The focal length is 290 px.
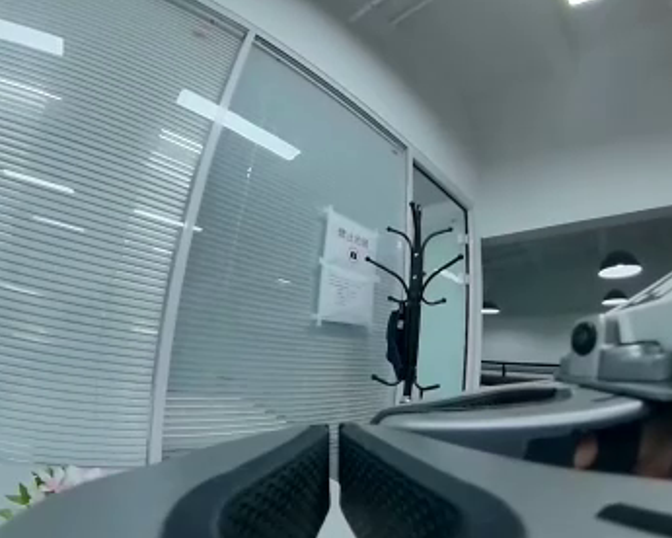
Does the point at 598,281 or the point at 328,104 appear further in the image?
the point at 598,281

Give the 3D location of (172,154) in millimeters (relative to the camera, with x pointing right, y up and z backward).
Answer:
(-498, 351, -787)

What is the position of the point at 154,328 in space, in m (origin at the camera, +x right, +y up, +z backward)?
(-0.498, -0.163, -0.714)

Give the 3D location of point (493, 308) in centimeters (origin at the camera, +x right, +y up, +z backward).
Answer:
(321.4, -80.7, -551.3)

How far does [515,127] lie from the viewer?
7.344ft

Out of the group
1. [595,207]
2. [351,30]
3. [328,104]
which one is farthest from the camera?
[595,207]

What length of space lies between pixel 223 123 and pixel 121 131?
335 mm

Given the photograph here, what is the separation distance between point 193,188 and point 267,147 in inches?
13.50

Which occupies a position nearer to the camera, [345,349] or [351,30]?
[345,349]

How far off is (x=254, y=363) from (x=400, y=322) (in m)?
0.553

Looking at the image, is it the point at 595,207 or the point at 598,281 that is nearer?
the point at 595,207

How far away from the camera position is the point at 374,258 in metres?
1.333

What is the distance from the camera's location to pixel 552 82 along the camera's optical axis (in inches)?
78.76

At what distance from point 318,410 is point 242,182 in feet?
2.886

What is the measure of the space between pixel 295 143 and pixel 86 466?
127.3cm

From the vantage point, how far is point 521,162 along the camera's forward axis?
2.148 metres

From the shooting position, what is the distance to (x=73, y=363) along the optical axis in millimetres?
554

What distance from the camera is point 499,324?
5.607 meters

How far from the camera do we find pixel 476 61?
2.100 meters

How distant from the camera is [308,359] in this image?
104.3 centimetres

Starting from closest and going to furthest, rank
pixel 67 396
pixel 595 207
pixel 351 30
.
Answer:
pixel 67 396
pixel 351 30
pixel 595 207

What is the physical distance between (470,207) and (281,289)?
1869 millimetres

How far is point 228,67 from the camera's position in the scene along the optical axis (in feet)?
3.084
